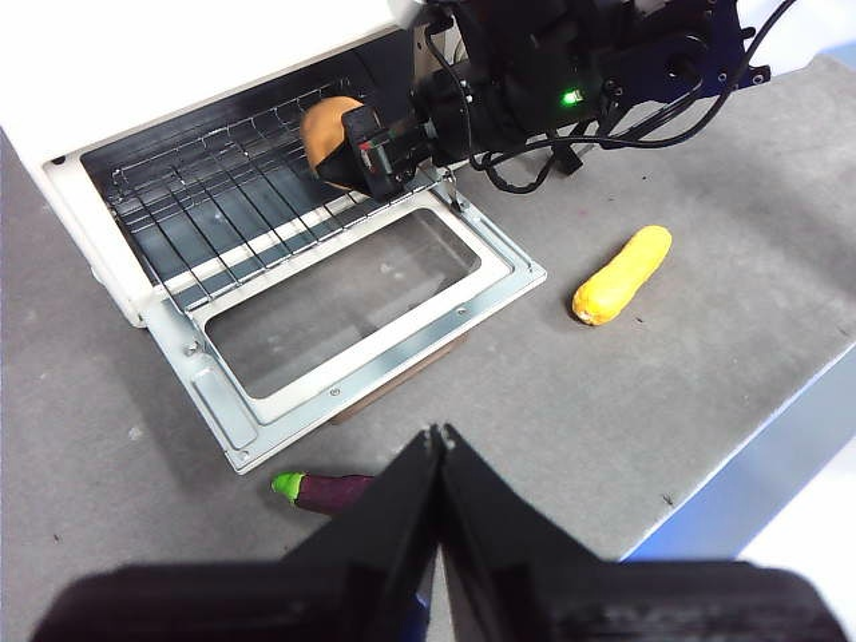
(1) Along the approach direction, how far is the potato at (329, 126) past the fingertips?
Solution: 36.6 cm
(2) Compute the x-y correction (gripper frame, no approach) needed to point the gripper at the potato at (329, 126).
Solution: left 8.1 cm and up 4.9 cm
